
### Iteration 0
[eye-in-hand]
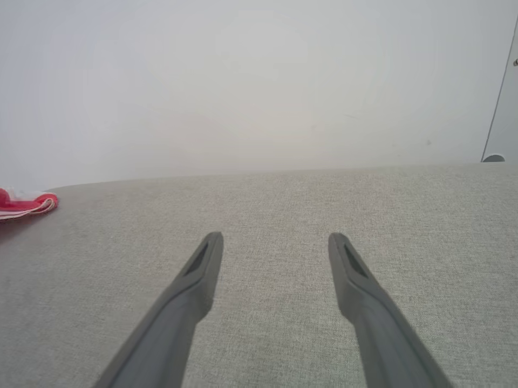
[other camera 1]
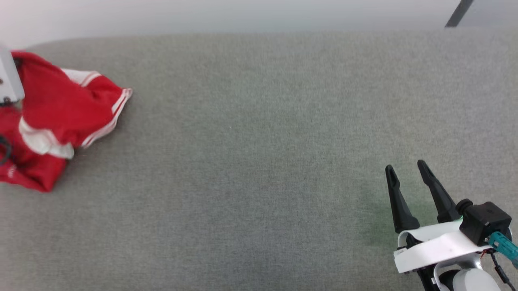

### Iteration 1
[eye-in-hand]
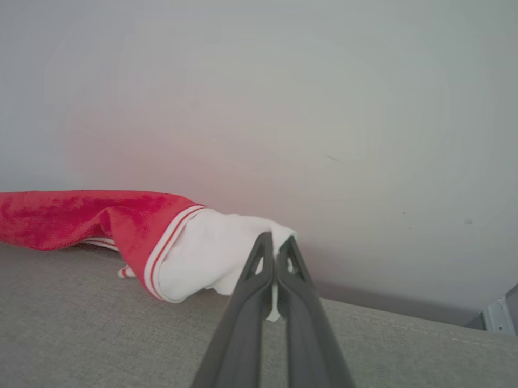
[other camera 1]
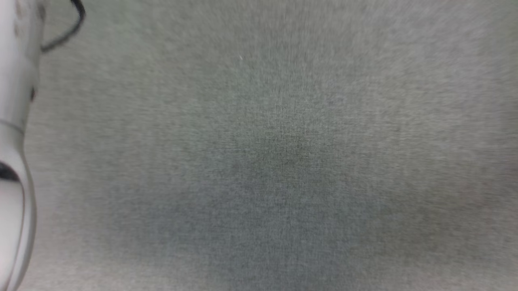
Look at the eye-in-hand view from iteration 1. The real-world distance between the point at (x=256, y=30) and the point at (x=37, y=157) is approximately 33.1 centimetres.
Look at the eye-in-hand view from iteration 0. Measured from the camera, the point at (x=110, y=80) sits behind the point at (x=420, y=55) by 14.7 centimetres.
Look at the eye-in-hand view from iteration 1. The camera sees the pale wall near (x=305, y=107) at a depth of 22.3 centimetres.
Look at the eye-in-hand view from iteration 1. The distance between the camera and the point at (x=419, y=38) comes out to 16.9 centimetres.
